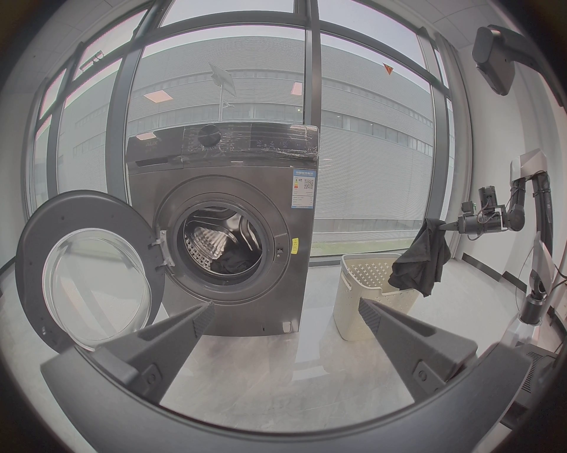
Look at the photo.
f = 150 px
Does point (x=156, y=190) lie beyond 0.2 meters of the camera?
Yes

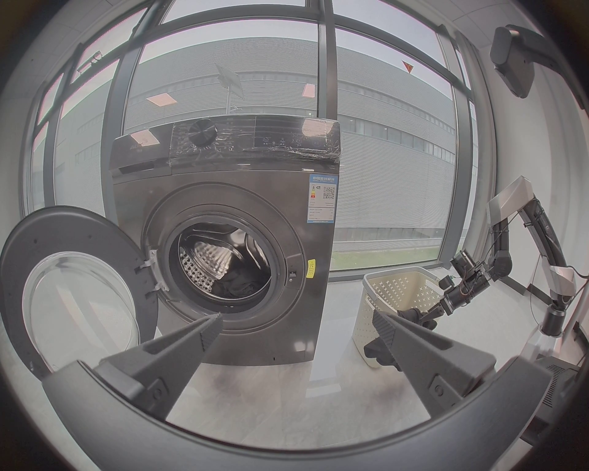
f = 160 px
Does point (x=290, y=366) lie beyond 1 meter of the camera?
No

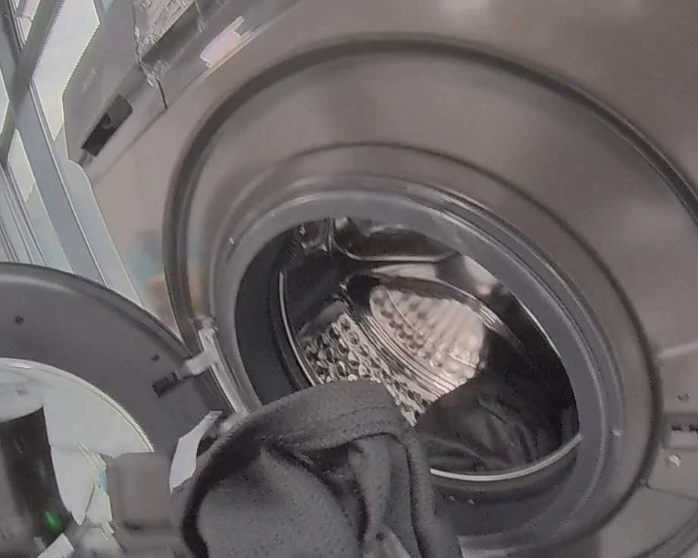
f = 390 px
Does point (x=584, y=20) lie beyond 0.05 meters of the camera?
Yes

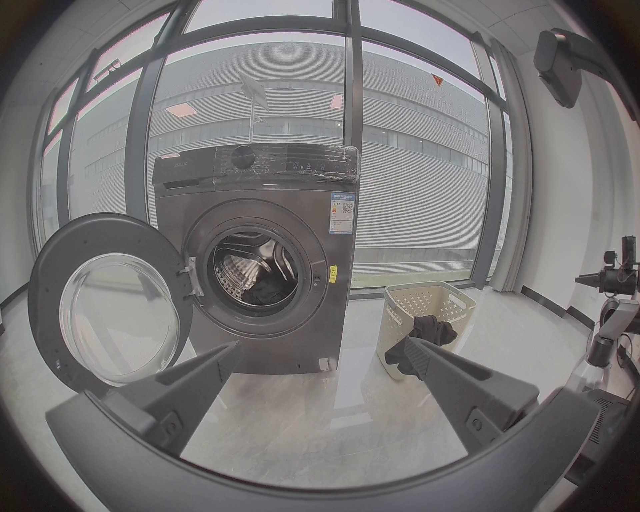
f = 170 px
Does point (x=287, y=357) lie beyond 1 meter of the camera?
No

